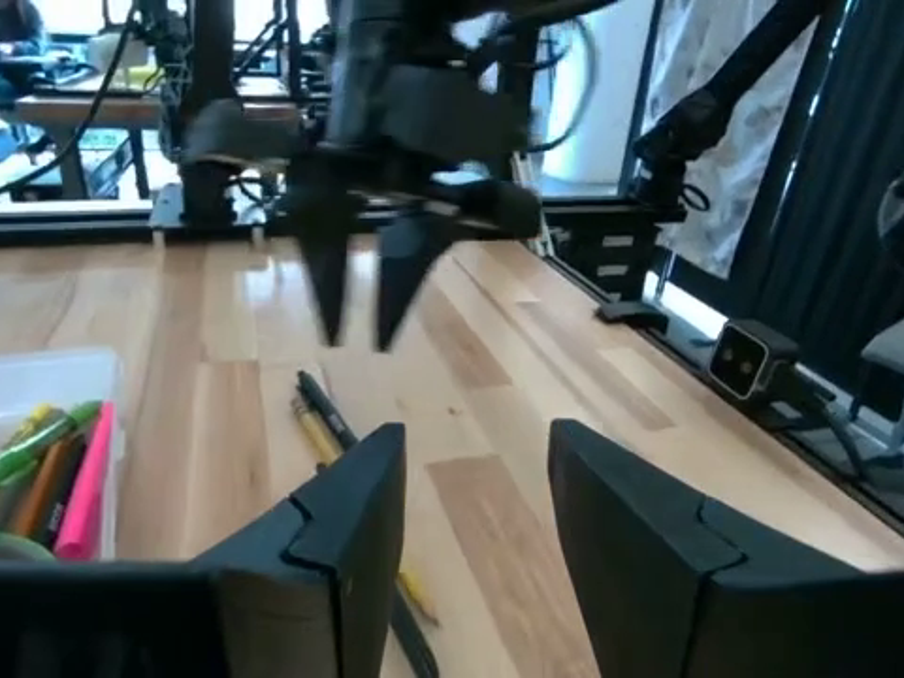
(1) If the green pen located at (17, 458) were pushed farther away from the gripper in the camera view, which side of the gripper would it end up on, left or right? Format: JSON
Solution: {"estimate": "left"}
(2) Which border of the frame, right or left, lies nearest the green pen located at (17, 458)? Format: JSON
Solution: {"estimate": "left"}
